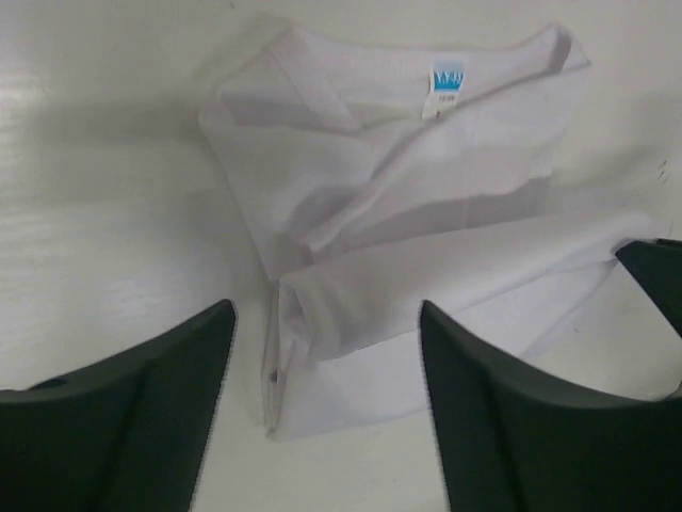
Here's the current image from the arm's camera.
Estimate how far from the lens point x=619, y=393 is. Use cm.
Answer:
about 56.1 cm
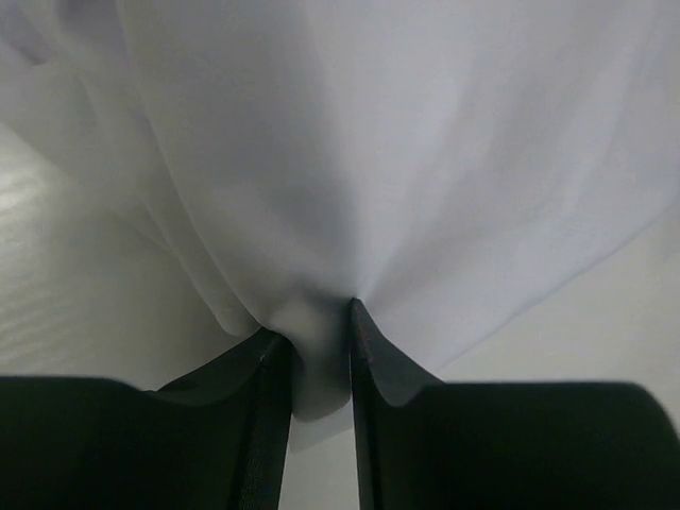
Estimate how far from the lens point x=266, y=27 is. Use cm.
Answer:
about 11.6 cm
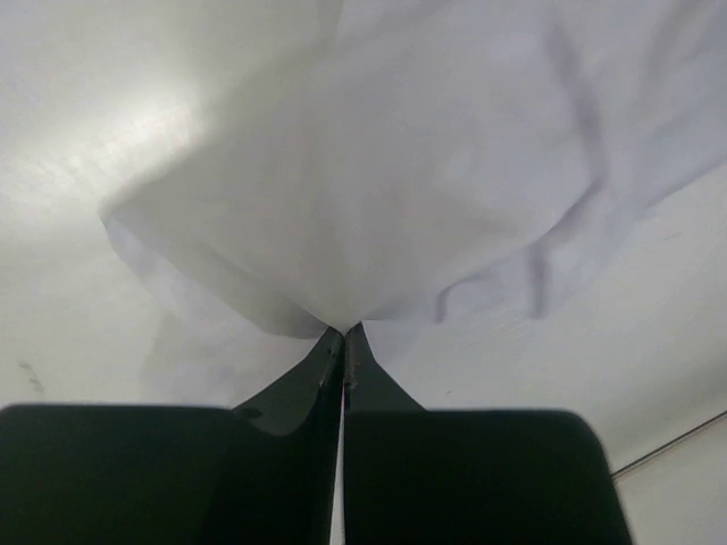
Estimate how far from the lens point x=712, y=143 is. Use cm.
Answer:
about 25.1 cm
